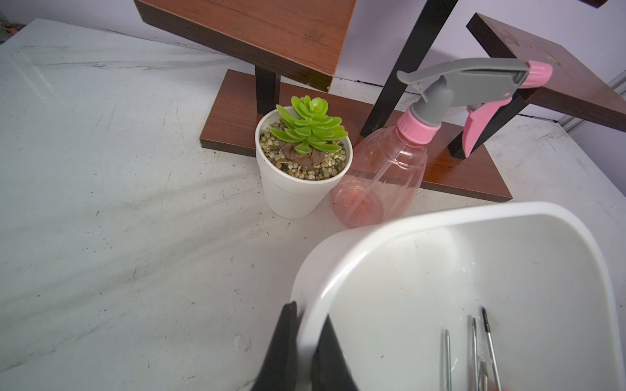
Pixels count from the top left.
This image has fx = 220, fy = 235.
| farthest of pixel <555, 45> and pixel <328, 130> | Pixel <555, 45>. |
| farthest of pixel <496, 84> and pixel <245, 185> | Pixel <245, 185>. |
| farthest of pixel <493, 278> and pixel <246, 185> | Pixel <246, 185>. |
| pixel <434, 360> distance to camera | 162 mm. |
